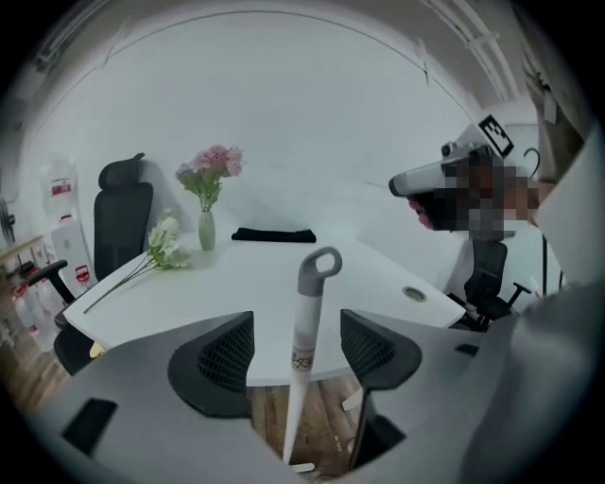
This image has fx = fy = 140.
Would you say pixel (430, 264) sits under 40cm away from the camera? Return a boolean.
false
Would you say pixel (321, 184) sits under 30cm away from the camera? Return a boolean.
false
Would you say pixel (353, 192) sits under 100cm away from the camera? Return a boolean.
true
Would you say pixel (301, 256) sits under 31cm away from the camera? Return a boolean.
false
